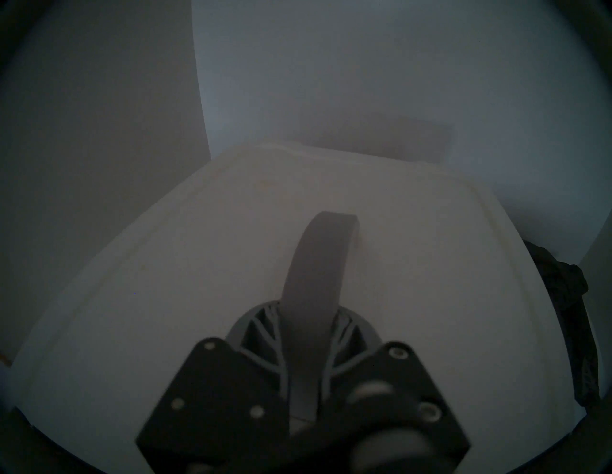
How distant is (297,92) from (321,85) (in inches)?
1.72

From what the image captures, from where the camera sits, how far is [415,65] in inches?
12.81

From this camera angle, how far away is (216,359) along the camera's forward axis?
7.3 centimetres

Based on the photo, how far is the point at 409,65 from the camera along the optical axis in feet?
1.076

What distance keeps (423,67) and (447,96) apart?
0.062 m

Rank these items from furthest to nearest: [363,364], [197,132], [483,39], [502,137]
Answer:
[197,132] > [502,137] > [483,39] > [363,364]

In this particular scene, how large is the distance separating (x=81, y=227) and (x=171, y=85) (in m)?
0.271

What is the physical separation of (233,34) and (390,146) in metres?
0.346

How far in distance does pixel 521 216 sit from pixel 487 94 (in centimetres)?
26.9

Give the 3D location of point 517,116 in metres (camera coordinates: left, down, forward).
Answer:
(-0.364, -0.204, 0.320)

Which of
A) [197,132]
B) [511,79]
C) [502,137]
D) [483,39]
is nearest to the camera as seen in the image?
[483,39]

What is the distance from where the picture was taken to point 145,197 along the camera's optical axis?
360mm

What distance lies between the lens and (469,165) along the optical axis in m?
0.399

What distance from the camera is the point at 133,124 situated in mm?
304

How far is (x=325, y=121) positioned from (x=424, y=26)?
222 mm

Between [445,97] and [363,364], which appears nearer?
[363,364]

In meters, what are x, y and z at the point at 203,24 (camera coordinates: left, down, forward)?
(0.181, -0.381, 0.344)

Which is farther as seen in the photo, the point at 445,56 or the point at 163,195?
the point at 163,195

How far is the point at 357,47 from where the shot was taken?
0.331 meters

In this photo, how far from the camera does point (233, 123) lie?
0.459 meters

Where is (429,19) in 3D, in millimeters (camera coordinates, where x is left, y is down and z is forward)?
(-187, -326, 275)

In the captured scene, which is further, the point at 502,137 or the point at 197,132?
the point at 197,132

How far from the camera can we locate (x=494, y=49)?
0.269m
